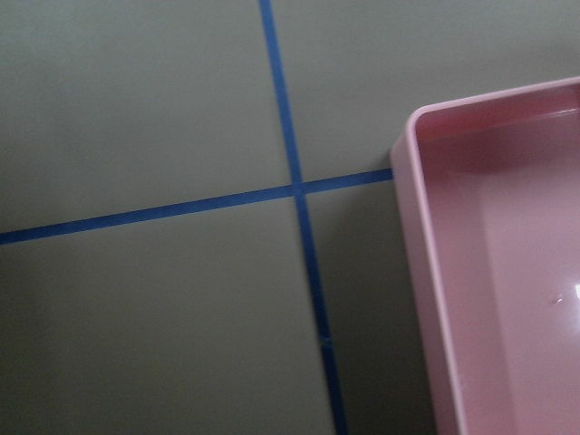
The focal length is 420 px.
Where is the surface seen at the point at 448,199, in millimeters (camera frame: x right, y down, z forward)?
(130, -17, 347)

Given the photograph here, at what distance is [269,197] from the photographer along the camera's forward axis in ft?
1.16

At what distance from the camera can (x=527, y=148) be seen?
13.47 inches

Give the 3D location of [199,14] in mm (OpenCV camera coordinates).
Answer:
(-74, -168, 344)

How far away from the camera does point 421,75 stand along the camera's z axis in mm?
343

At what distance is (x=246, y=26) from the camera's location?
0.34m

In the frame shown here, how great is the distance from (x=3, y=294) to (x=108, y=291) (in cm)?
9.3

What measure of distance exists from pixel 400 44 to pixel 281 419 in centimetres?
33.2

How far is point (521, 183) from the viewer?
0.34 meters

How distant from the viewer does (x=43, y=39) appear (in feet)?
1.14

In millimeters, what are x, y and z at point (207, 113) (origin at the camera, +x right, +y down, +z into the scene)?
(-69, -88, 350)

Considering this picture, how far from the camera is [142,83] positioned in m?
0.35

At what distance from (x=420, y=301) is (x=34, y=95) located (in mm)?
361

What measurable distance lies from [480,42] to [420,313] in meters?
0.23

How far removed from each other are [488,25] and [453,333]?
0.25 m

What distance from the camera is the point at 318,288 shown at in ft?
1.18

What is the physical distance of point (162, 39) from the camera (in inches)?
13.63

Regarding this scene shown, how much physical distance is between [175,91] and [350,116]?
0.479ft
